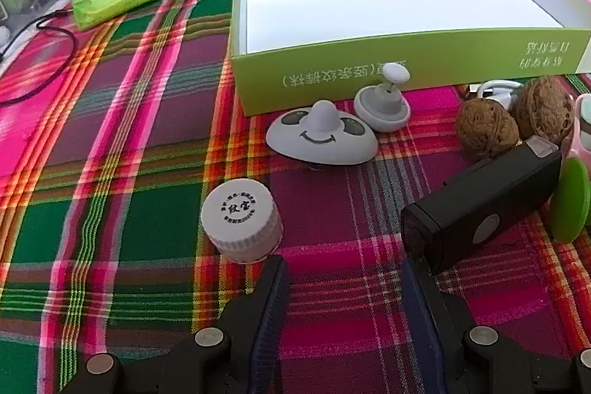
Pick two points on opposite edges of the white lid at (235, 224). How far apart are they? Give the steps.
Physical size: about 2.6 cm
Edge pixels: (210, 240), (274, 202)
Size in the image = sqrt((274 - 210)^2 + (240 - 202)^2) = 74 px
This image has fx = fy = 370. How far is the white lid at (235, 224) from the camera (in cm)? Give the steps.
Depth = focal length * physical size / size in the image = 370 * 2.6 / 74 = 13.0 cm
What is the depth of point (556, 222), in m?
0.127
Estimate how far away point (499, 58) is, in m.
0.179
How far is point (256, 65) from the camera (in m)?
0.157
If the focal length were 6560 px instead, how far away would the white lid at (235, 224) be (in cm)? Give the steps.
Depth = focal length * physical size / size in the image = 6560 * 2.6 / 74 = 230.5 cm
